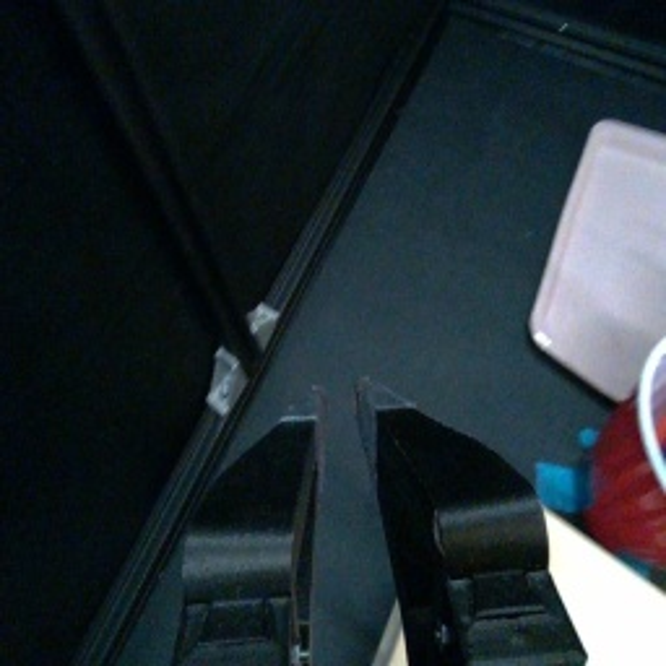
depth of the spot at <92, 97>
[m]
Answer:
0.172 m.
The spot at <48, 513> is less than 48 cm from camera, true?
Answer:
Yep.
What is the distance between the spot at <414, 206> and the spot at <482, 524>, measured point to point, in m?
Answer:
0.347 m.
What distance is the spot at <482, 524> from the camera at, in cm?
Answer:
7.2 cm.
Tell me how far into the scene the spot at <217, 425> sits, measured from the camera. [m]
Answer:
0.326 m.
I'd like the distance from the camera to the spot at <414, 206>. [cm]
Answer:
39.3 cm.
